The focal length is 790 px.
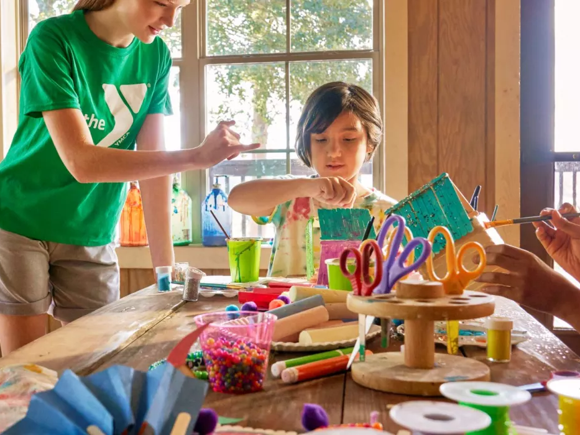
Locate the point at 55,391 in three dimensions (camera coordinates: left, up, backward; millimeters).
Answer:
(183, -137, -601)

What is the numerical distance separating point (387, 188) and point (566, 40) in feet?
2.98

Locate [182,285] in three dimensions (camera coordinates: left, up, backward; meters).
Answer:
(0.27, -0.17, -1.92)

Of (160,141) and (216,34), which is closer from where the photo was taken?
(160,141)

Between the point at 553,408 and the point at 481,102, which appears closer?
the point at 553,408

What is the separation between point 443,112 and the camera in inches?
128

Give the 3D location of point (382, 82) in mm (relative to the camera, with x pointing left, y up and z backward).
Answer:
(-383, 569, -3373)

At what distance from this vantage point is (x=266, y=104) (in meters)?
3.41

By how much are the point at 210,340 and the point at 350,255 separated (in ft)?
1.63

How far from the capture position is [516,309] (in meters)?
1.59

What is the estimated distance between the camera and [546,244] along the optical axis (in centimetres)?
156

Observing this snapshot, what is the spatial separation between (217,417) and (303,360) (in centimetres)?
33

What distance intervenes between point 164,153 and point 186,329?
0.46 metres

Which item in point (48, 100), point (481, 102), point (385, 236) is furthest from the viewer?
point (481, 102)

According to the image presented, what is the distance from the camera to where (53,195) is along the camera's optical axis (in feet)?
5.81

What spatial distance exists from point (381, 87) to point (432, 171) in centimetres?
42

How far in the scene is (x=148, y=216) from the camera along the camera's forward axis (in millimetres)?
2008

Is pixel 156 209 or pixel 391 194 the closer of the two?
pixel 156 209

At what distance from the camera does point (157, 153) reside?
1633mm

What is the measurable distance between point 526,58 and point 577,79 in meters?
0.22

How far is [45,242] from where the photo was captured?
180 centimetres

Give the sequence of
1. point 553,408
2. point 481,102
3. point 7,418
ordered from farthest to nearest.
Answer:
point 481,102
point 553,408
point 7,418

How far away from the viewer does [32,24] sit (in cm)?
352
